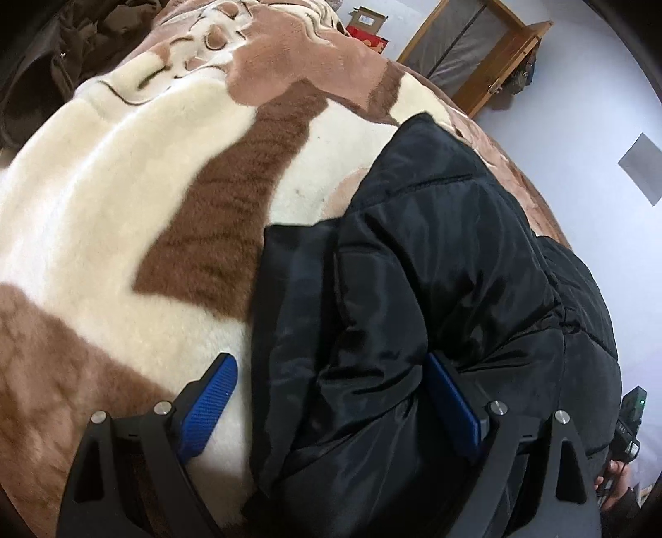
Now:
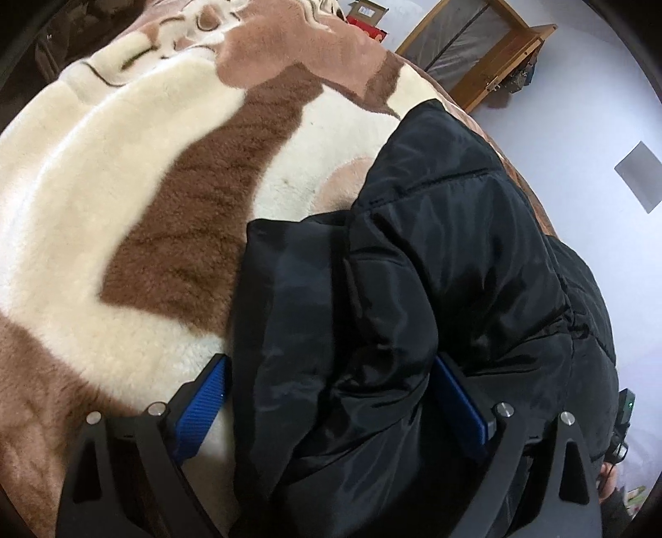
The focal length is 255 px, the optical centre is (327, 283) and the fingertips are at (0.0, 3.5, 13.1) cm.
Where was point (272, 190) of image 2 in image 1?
[285, 200]
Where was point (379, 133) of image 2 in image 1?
[381, 144]
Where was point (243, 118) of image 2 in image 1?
[255, 135]
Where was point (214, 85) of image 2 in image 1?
[226, 104]
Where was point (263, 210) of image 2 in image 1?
[278, 217]
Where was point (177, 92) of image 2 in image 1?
[193, 111]
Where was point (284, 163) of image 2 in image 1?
[295, 175]
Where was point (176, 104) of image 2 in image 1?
[193, 122]
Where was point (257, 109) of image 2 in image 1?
[268, 125]
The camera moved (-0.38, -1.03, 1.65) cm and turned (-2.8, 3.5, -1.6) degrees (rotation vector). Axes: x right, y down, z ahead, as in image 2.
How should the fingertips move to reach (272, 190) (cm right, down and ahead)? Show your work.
Same point in image 1: (285, 200)
Lens distortion: small
With the camera's turn undone = (285, 200) rotated by (2.8, -3.5, 1.6) degrees = (271, 183)
Parallax in y = 183 - 190 = -7 px, too small to triangulate
Depth by eye ≈ 14.8 cm
Right of the camera ≈ -3.4 cm
Down from the camera ≈ -5.7 cm
Offset = (right, down, depth) - fingertips = (-3.4, -5.7, 14.8) - (0.0, 3.5, 13.1) = (-3.4, -9.2, 1.7) cm
Between the fingers? no
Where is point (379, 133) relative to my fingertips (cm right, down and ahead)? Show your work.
Same point in image 1: (381, 144)
Lens distortion: too large to triangulate
Depth by eye ≈ 26.0 cm
Right of the camera ≈ 6.2 cm
Down from the camera ≈ -17.8 cm
Offset = (right, down, depth) - fingertips = (6.2, -17.8, 26.0) - (0.0, 3.5, 13.1) = (6.2, -21.3, 12.9) cm
Between the fingers? no
